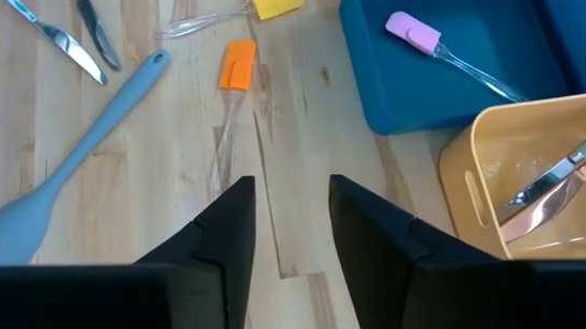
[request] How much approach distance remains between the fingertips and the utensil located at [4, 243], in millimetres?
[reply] Around 159 millimetres forward.
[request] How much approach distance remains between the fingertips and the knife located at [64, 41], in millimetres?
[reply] Around 287 millimetres forward.
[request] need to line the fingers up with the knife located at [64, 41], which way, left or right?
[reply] Left, I think.
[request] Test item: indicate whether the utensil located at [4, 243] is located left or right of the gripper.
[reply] Left, judging by the image.
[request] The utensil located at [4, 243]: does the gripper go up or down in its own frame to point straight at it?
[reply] The gripper should go down.
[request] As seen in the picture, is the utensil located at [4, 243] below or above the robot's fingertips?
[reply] In the picture, the utensil located at [4, 243] is below the robot's fingertips.
